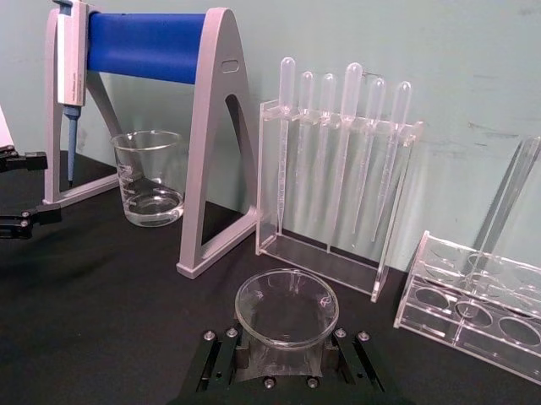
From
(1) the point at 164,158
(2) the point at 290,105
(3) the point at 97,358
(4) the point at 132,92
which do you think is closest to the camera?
(3) the point at 97,358

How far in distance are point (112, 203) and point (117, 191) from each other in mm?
46

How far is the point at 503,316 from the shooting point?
0.307m

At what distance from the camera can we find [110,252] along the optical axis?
0.408 metres

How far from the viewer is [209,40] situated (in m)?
0.310

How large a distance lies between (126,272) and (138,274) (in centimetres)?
1.4

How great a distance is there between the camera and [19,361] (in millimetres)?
274

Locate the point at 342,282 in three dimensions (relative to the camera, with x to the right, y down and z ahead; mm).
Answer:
(83, 89, 372)

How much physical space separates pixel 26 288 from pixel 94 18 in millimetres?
319

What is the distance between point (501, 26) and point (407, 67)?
7.5 cm

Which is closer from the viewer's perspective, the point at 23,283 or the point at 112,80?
the point at 23,283

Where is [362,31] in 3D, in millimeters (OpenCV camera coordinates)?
(93, -170, 327)

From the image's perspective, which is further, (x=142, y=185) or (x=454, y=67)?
(x=142, y=185)

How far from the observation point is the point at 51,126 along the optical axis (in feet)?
1.489

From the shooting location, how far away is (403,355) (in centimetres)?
29.4

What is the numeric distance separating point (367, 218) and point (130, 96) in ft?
1.422

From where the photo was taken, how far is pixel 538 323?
0.996ft

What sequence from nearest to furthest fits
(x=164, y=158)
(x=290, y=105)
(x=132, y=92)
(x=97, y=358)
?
(x=97, y=358) → (x=290, y=105) → (x=164, y=158) → (x=132, y=92)

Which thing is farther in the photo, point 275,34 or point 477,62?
point 275,34

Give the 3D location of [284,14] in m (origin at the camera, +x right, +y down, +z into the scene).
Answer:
(0.018, -0.207, 0.363)

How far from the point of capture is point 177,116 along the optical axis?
0.517 metres

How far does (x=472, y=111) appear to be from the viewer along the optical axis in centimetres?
30.2

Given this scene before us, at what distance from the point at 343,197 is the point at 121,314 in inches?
10.79
